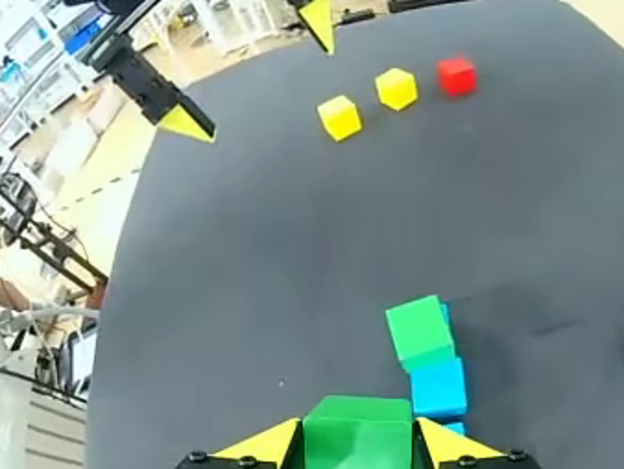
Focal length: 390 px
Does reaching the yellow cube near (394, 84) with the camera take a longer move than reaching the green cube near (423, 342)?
yes
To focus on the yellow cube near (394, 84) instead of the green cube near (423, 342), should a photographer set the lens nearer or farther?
farther
